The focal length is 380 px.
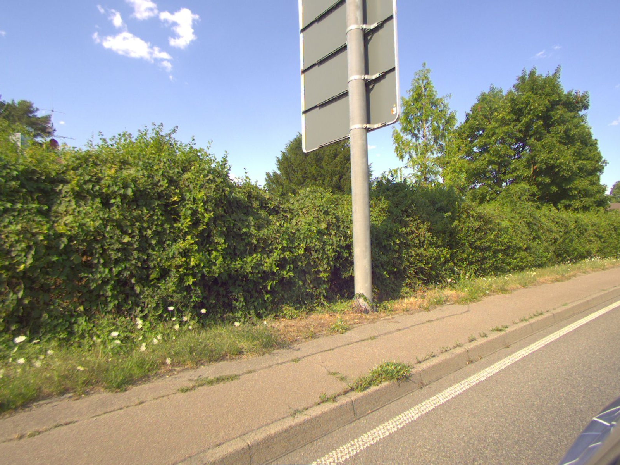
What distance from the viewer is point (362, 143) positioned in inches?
259

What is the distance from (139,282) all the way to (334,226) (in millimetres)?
3496

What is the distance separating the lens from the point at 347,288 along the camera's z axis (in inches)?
292

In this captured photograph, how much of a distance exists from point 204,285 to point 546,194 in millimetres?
27174

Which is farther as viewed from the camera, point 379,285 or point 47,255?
point 379,285

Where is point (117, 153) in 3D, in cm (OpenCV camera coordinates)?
(-260, -103, 508)

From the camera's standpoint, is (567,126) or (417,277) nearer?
(417,277)

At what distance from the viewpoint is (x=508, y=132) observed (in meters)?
22.1

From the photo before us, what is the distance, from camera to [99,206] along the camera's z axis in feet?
15.1

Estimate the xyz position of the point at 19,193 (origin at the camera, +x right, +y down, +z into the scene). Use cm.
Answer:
(-318, -41, 410)

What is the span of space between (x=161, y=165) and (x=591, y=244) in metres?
18.3

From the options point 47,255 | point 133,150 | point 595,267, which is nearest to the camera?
point 47,255

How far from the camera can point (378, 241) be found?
764cm

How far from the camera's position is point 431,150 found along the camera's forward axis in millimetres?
17768

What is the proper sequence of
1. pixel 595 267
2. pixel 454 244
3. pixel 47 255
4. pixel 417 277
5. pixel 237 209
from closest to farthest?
pixel 47 255, pixel 237 209, pixel 417 277, pixel 454 244, pixel 595 267

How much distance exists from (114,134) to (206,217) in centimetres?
224

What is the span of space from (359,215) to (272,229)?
5.17ft

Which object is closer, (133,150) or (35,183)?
(35,183)

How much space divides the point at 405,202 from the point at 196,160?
4744mm

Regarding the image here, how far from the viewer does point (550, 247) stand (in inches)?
560

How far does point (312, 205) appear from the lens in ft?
21.7

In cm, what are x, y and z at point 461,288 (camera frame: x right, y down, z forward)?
(343, 121, 888)

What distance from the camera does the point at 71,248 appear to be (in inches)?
166
